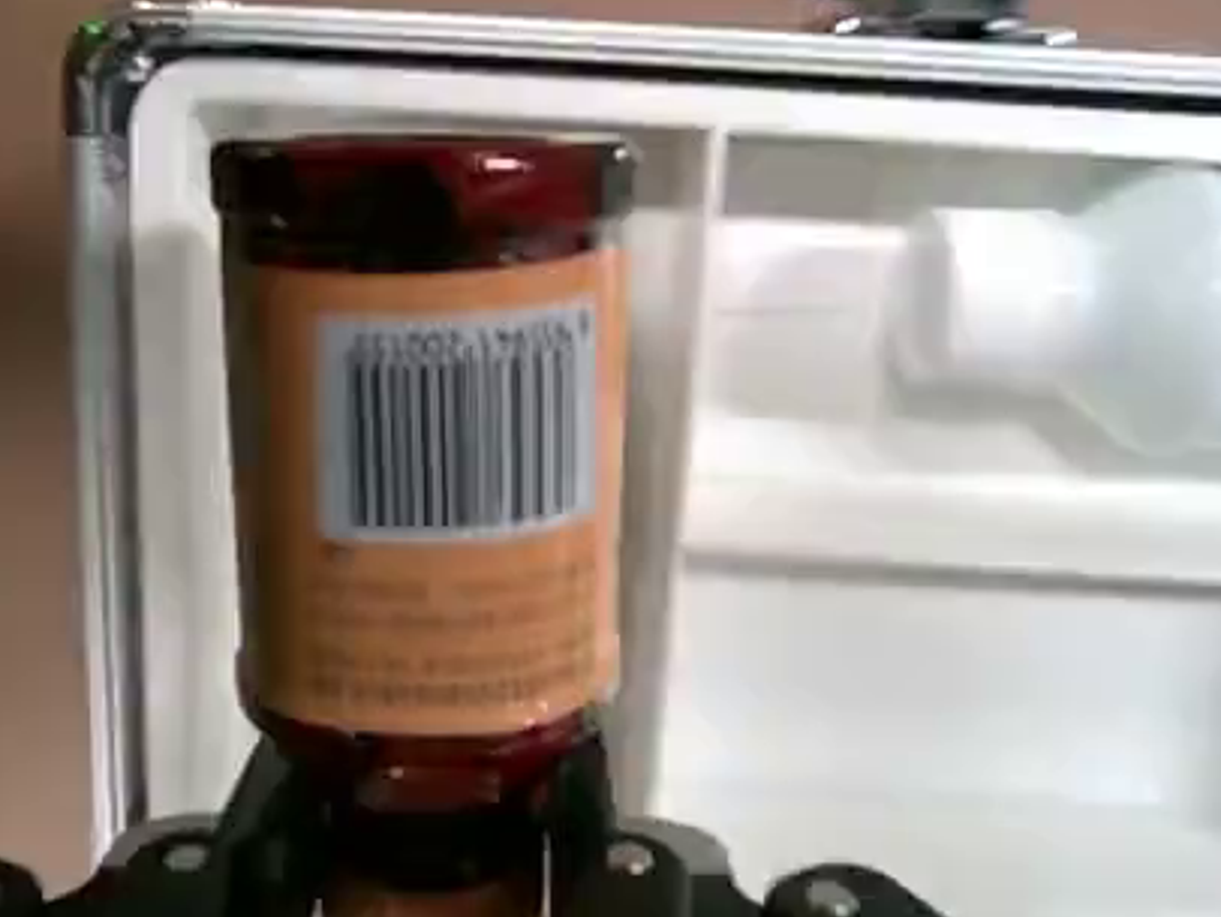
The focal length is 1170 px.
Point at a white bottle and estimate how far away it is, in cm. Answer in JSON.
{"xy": [1210, 308], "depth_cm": 16.8}
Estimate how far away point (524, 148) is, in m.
0.11
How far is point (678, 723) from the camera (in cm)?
23.0
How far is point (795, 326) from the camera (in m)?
0.21
